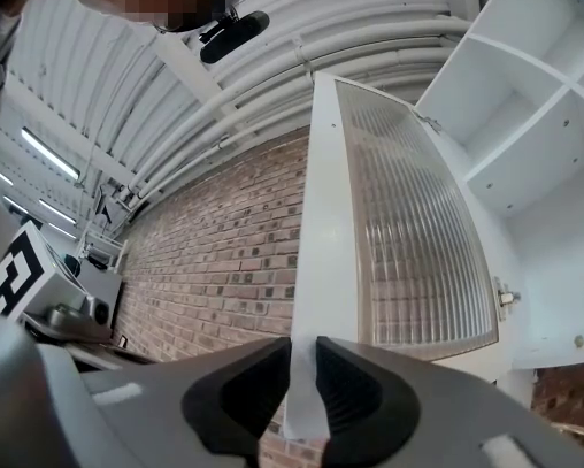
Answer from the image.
(1) Which object lies further away from the lens, the surface at 198,163 or the surface at 186,266? Reply in plain English.
Solution: Comparing how far the surface at 198,163 and the surface at 186,266 are from the camera, the farther is the surface at 198,163.
(2) Which object lies further away from the lens, the surface at 231,146 or the surface at 385,156? Reply in plain English.
Solution: Comparing how far the surface at 231,146 and the surface at 385,156 are from the camera, the farther is the surface at 231,146.
(3) Which object lies further away from the lens, the surface at 436,117 or the surface at 332,290? Reply in plain English.
Solution: Comparing how far the surface at 436,117 and the surface at 332,290 are from the camera, the farther is the surface at 436,117.
(4) From where this photo was taken, how far away is the surface at 310,273? Roughly is fine. Reply in plain English.
Solution: Judging by eye, the surface at 310,273 is 125 mm from the camera.
(5) What's the distance between the surface at 198,163 and the surface at 310,273? Roughly is fine. Reply in plain English.
Solution: The surface at 198,163 and the surface at 310,273 are 1794 mm apart.
(6) Tell me how far it is between the surface at 231,146 and the surface at 186,266. Roughly is fine. Reply in plain English.
Solution: Straight-line distance, the surface at 231,146 to the surface at 186,266: 1015 mm.
(7) Can you measure the surface at 436,117 to the surface at 332,290? Roughly is fine. Reply in plain English.
Solution: Measured point to point, the surface at 436,117 and the surface at 332,290 are 607 mm apart.
